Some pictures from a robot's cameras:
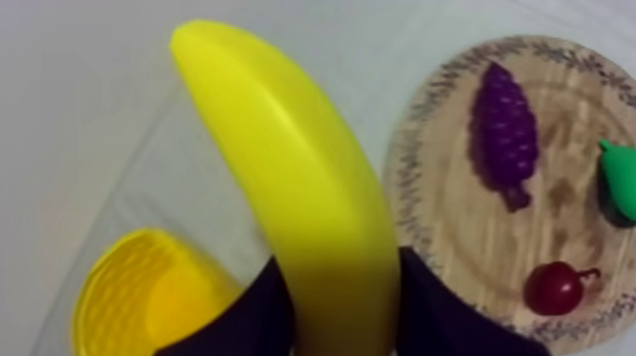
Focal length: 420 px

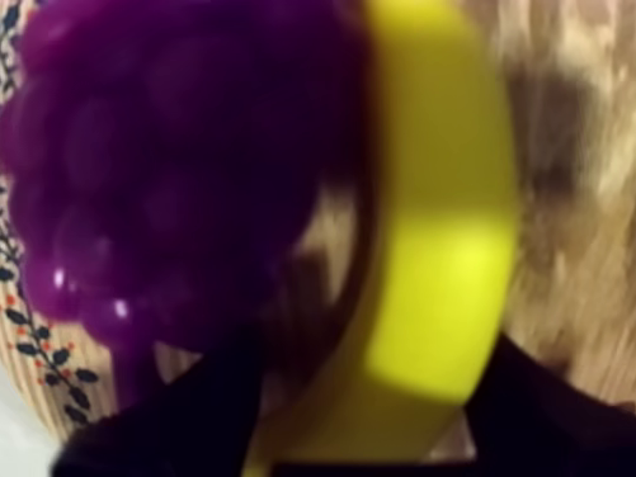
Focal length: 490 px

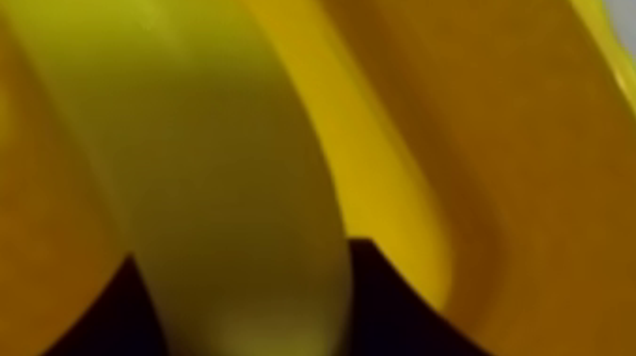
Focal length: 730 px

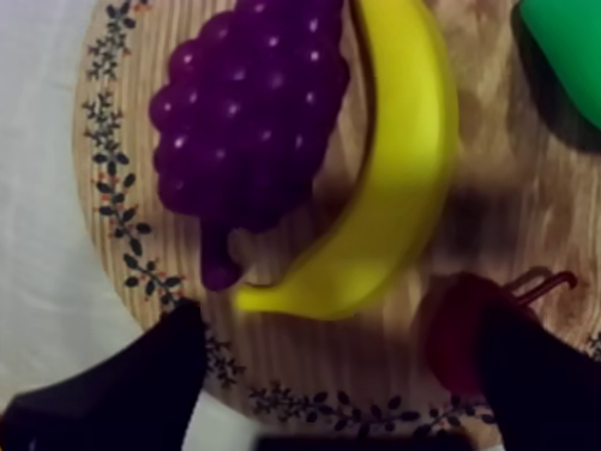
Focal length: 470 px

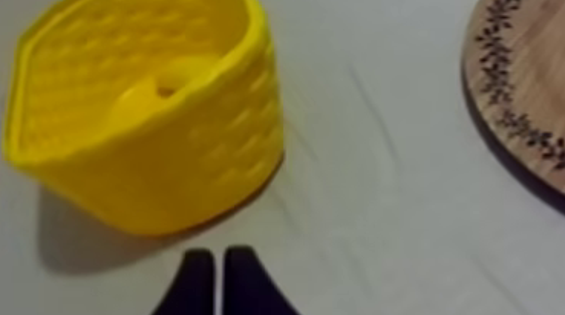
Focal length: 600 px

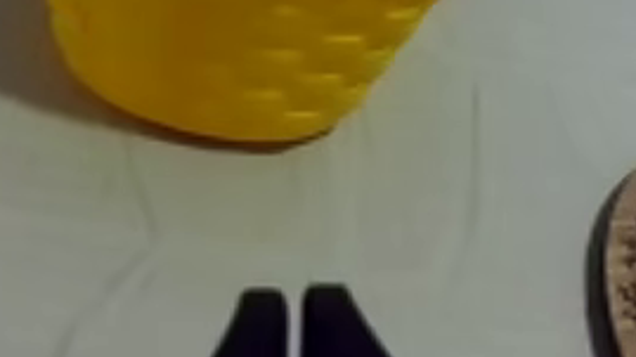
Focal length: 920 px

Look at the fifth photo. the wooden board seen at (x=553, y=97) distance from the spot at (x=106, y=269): 13.4 inches.
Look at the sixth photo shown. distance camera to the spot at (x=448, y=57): 20.7 inches.
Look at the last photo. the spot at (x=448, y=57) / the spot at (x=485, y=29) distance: 2.1 inches.
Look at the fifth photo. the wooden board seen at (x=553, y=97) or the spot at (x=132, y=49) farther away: The spot at (x=132, y=49).
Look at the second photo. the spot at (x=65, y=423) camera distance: 5.7 inches.
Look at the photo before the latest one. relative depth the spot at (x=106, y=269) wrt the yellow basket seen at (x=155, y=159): 2.9 inches.
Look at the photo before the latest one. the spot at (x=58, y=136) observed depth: 17.5 inches.
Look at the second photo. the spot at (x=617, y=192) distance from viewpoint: 5.0 inches.
